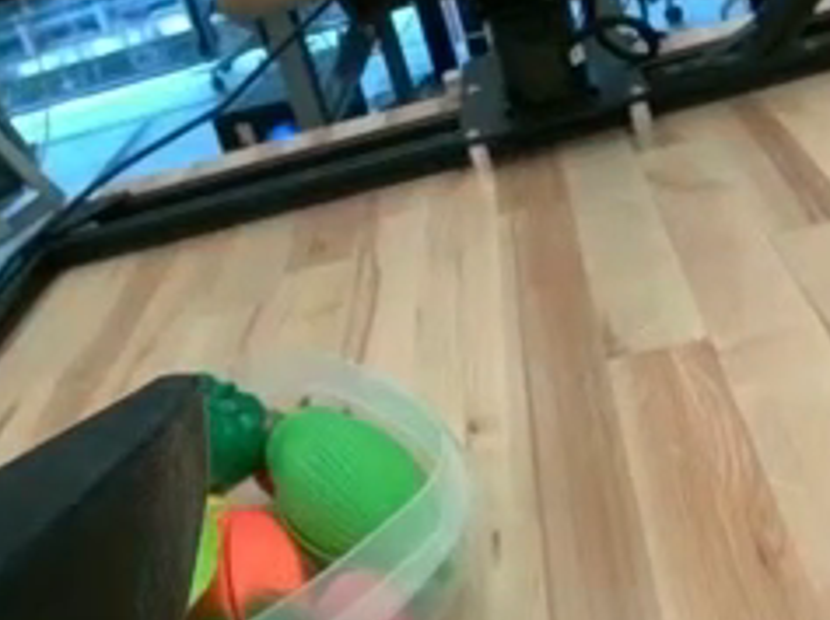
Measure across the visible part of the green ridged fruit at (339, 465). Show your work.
True span: about 4.2 cm
Edges: (284, 521), (376, 429)
Span in the image = sqrt((376 - 284)^2 + (521 - 429)^2) = 130 px
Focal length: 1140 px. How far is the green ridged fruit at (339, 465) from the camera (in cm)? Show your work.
Depth = focal length * true span / span in the image = 1140 * 4.2 / 130 = 36.8 cm
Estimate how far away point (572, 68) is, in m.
0.750
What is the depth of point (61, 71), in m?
4.905
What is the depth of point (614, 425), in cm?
43.6
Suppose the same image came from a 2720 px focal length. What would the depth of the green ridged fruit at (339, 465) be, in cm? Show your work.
Depth = focal length * true span / span in the image = 2720 * 4.2 / 130 = 87.9 cm
